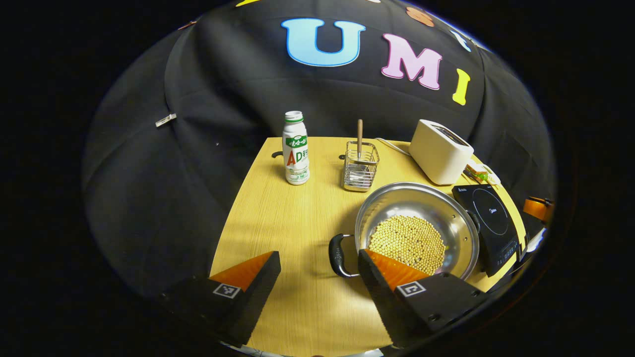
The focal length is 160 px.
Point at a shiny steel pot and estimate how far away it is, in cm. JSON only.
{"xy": [407, 199], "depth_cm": 31.8}
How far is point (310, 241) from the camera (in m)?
0.28
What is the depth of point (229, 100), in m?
0.49
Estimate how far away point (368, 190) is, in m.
0.41
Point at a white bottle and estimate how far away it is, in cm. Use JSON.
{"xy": [294, 132], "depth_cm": 30.8}
